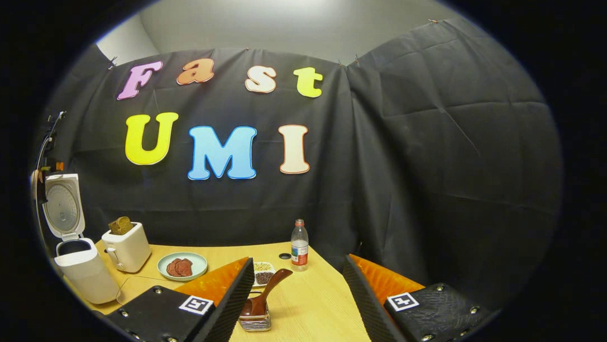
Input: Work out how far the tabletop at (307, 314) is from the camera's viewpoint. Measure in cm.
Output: Depth: 31.3 cm.
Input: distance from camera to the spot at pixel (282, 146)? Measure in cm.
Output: 95.9 cm, roughly.
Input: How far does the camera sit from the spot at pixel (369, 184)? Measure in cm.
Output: 83.3 cm or so.
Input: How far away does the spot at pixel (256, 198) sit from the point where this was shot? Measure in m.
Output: Approximately 0.887 m.
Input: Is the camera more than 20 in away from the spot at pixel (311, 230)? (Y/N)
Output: Y
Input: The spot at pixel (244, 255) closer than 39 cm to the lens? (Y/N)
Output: N
